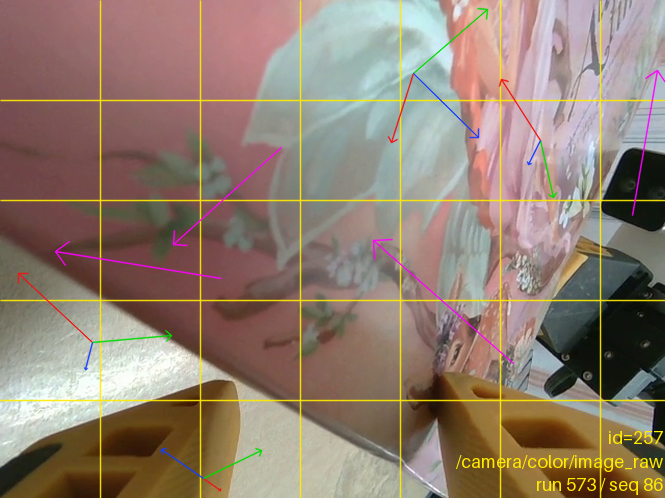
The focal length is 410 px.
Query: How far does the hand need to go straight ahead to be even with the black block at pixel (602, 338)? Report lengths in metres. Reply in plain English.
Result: The fingertips would draw level with the black block at pixel (602, 338) after a forward move of 0.100 m.
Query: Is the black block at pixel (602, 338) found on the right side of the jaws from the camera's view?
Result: Yes.
